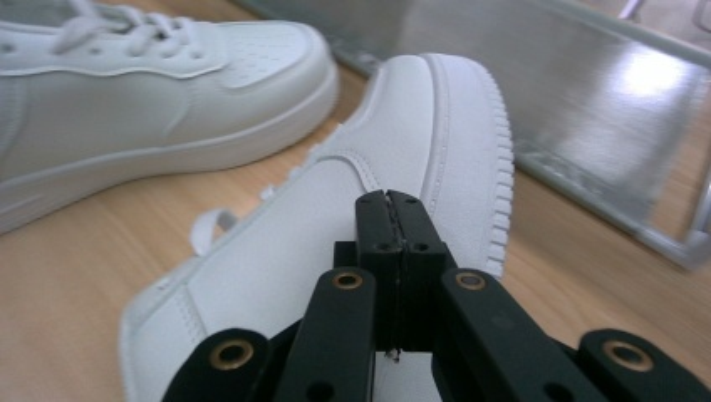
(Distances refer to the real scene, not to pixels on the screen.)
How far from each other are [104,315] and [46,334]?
1.07 inches

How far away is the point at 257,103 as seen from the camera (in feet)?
0.741

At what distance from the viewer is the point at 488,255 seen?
0.324 ft

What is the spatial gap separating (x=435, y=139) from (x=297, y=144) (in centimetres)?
16.4

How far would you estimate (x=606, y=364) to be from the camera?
0.052 m

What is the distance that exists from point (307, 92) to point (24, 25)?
145 millimetres

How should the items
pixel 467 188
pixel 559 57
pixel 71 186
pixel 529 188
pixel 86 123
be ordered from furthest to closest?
pixel 559 57 > pixel 529 188 > pixel 71 186 > pixel 86 123 > pixel 467 188

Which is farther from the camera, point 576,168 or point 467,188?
point 576,168

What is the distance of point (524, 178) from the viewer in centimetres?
26.2

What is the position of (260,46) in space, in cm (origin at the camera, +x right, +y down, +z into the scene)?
(-6.0, -9.8, 23.1)

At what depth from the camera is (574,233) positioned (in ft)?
0.776

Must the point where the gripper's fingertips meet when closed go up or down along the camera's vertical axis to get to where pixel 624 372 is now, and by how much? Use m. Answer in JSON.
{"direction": "down", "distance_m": 0.018}

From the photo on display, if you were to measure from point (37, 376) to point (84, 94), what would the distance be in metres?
0.139

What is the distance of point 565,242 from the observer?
23.3 cm

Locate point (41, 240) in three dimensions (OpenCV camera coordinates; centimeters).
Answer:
(-18.5, 2.4, 21.3)

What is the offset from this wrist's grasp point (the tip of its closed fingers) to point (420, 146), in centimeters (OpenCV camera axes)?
(1.3, -2.4, 0.8)

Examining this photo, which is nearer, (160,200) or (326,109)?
(160,200)

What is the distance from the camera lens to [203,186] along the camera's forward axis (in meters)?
0.241

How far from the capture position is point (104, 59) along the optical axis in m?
0.182

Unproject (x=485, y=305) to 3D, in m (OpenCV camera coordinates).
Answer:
(0.023, 0.018, 0.063)

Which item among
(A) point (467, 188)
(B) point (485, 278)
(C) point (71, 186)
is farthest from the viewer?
(C) point (71, 186)

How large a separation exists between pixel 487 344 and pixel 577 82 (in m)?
0.352

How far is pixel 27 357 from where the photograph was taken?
0.178 meters

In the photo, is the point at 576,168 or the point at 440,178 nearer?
the point at 440,178

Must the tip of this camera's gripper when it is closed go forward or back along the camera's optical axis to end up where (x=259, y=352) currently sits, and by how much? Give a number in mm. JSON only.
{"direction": "back", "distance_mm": 57}

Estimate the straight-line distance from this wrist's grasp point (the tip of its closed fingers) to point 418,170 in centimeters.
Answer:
2.0

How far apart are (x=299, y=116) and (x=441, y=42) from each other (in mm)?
184
